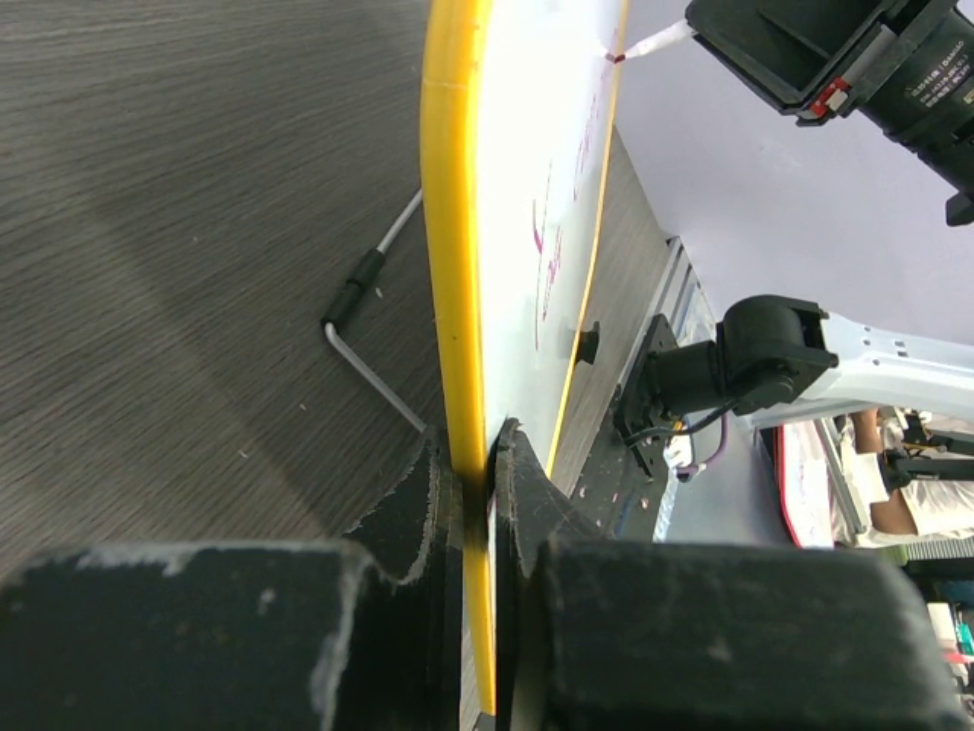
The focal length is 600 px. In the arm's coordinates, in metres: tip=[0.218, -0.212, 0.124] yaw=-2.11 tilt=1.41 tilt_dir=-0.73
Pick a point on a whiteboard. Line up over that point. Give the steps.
Whiteboard: pixel (550, 52)
Where the gripper would land: (233, 507)
Error right in the image ≈ -0.030 m (measured parallel to the ground, though from here the point appears right of the landing spot)
Error up in the image ≈ 0.074 m
Image right, in the arm's axes = (cos(yaw), sin(yaw)) = (cos(-2.11), sin(-2.11)) = (-0.513, -0.858)
Image up, in the arm's axes = (-sin(yaw), cos(yaw)) = (0.858, -0.513)
Move = error right × image right + error up × image up = -0.030 × (-0.513, -0.858) + 0.074 × (0.858, -0.513) = (0.079, -0.012) m
Target = tip + move = (0.218, -0.212) + (0.079, -0.012) = (0.297, -0.224) m
Distance to move = √(0.079² + (-0.012)²) = 0.080 m
Already lined up (within 0.02 m)? 0.080 ≥ 0.02, so no
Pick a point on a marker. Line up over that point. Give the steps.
Marker: pixel (677, 31)
Where the gripper would land: (233, 507)
Error right in the image ≈ 0.129 m
Error up in the image ≈ 0.264 m
Image right, in the arm's axes = (cos(yaw), sin(yaw)) = (cos(-2.11), sin(-2.11)) = (-0.513, -0.858)
Image up, in the arm's axes = (-sin(yaw), cos(yaw)) = (0.858, -0.513)
Move = error right × image right + error up × image up = 0.129 × (-0.513, -0.858) + 0.264 × (0.858, -0.513) = (0.160, -0.246) m
Target = tip + move = (0.218, -0.212) + (0.160, -0.246) = (0.378, -0.458) m
Distance to move = √(0.160² + (-0.246)²) = 0.293 m
Already lined up (within 0.02 m)? 0.293 ≥ 0.02, so no
